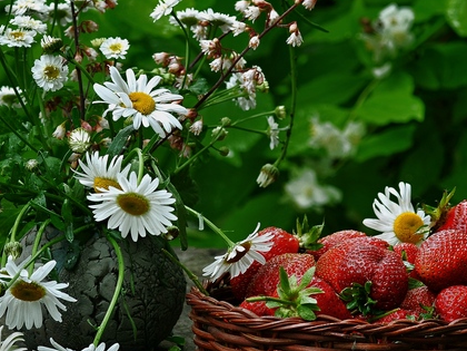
- teleop here, will the red strawberry located at (366, 271) fit between the pads at 20 mm open?
- No.
- What is the distance between the camera and the pile of strawberry located at (395, 274) (millimetres)? No need to be exact.
- 885 mm.
- Checking: how far is the white daisy located at (29, 296) from my camera right now (millimetres)? No need to be exact.
- 869 mm.
